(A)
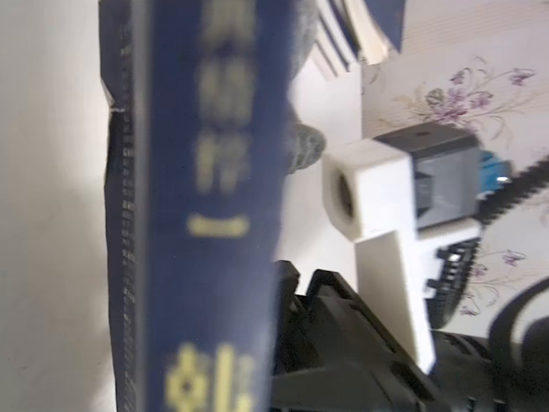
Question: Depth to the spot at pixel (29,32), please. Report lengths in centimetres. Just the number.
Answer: 13.8

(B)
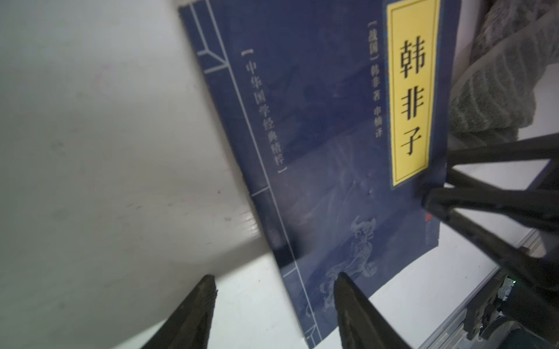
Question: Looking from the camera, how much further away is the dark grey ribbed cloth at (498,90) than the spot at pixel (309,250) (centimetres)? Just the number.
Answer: 3.3

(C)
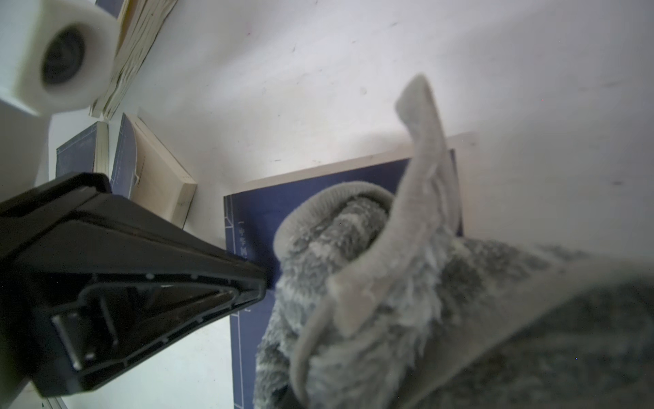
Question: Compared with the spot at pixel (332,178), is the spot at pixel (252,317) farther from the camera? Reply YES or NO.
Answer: YES

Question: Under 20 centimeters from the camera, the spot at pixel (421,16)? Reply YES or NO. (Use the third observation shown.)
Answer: YES

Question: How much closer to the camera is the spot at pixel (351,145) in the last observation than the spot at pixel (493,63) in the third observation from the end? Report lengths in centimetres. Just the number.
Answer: 56.1

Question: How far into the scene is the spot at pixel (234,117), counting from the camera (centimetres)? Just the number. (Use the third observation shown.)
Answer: 13.6

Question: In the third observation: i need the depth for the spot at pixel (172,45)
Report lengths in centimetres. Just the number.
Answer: 17.0

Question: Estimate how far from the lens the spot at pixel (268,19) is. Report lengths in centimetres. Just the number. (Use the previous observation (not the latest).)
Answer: 7.3

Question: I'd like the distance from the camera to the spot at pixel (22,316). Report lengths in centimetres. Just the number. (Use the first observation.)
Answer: 13.0

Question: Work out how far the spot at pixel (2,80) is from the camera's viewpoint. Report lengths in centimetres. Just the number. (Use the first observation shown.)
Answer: 12.7

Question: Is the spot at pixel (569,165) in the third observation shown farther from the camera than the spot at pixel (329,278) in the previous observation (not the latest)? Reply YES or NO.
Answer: NO

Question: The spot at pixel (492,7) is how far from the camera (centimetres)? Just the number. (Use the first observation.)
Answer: 65.3

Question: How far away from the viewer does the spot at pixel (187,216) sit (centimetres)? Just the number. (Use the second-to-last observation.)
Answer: 8.5

